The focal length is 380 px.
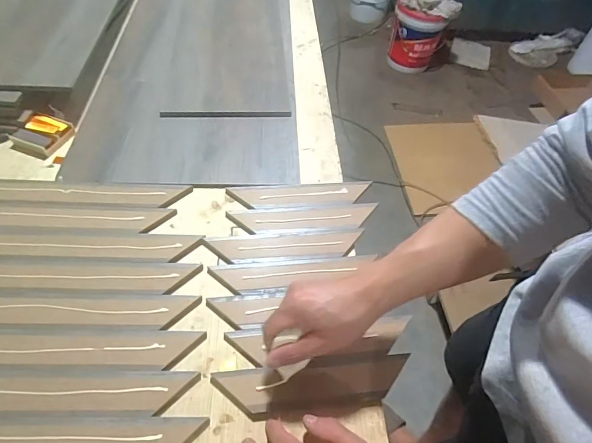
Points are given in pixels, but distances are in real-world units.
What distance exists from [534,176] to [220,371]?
37.2 cm

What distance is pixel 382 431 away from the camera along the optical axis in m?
0.409

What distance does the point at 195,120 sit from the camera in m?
0.686

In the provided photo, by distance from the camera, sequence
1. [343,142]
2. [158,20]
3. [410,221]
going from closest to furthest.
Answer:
[158,20]
[410,221]
[343,142]

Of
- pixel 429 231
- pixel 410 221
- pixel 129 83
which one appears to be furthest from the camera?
pixel 410 221

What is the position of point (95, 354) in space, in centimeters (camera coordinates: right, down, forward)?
(-22.4, 14.8, 42.8)

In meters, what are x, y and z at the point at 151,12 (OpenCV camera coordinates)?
(-0.347, -0.503, 0.914)

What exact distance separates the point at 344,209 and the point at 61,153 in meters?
0.469

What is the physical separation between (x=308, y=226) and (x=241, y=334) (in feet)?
0.594

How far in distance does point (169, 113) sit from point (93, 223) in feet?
0.841

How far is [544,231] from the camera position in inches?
13.54

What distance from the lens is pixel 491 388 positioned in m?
0.486

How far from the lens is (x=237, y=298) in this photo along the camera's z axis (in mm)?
474

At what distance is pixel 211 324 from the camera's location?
46.0 centimetres

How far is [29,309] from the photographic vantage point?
456mm

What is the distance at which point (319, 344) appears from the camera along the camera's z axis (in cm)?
37.4

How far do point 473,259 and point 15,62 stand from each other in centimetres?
78.2

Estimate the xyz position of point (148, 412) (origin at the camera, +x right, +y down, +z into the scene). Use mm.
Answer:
(-153, 198, 397)

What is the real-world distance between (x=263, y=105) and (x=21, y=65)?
0.417m

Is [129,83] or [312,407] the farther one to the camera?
[129,83]

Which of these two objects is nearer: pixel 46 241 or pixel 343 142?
pixel 46 241

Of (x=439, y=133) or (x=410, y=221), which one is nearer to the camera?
(x=410, y=221)

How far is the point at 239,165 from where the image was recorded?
61.0 cm
